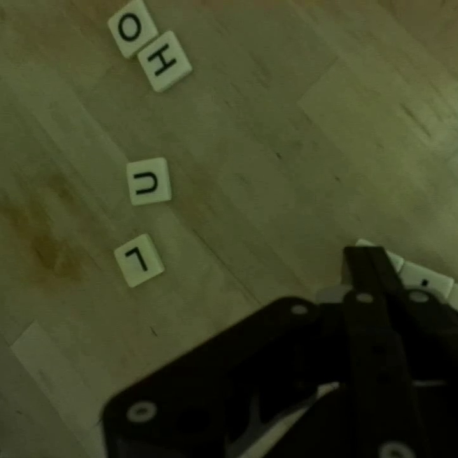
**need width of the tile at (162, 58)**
Roughly 0.019 m.

